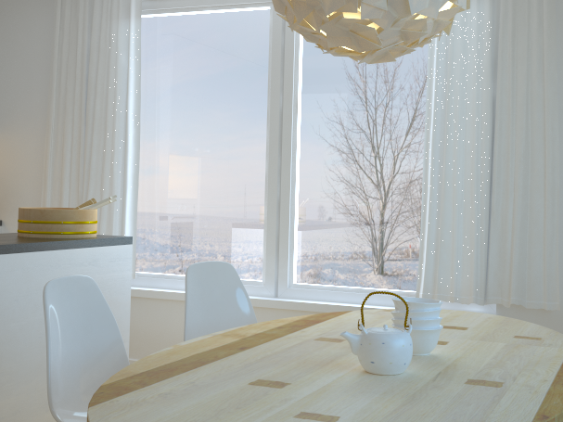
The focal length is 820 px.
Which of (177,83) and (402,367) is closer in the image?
(402,367)

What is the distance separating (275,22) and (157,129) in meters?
1.09

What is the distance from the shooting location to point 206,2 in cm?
532

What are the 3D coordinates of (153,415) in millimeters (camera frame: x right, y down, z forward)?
(-262, 418, 1717)

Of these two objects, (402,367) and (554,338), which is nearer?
(402,367)

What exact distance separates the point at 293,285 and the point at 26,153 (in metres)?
2.19

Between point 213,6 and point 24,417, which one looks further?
point 213,6

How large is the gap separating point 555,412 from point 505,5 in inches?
123

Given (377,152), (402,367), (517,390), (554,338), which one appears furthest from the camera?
(377,152)

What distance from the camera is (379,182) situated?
4876 mm

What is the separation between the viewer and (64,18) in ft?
18.5

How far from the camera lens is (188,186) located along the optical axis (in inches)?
213

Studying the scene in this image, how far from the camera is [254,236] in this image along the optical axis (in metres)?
5.22

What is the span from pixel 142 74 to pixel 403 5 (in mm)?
3625

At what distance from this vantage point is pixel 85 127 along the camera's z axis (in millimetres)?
5516

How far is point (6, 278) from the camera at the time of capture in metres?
3.45

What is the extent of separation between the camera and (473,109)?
445 cm

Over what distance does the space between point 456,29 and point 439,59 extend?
194 millimetres

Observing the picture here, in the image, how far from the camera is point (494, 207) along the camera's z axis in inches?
174

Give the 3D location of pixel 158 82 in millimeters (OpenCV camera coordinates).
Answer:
(-824, -864, 5505)

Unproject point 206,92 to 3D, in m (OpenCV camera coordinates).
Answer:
(-0.49, -0.78, 5.36)

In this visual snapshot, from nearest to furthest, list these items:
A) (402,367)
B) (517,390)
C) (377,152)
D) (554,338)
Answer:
1. (517,390)
2. (402,367)
3. (554,338)
4. (377,152)

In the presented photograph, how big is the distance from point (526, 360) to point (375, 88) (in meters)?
2.78
